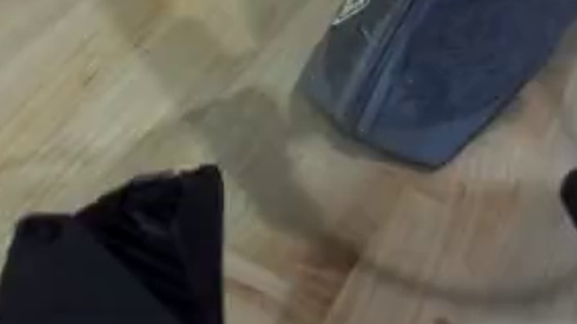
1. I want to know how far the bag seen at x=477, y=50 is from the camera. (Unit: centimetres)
Looks like 32.1cm.
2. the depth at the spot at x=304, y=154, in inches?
The depth is 13.1in.
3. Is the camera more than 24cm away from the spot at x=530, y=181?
yes
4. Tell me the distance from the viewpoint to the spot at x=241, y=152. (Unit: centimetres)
Roughly 32.8cm from the viewpoint.
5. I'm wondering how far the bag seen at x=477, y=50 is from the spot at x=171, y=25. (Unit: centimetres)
The distance is about 14.8cm.
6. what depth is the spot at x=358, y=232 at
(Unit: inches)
The camera is 12.3in from the spot at x=358, y=232.
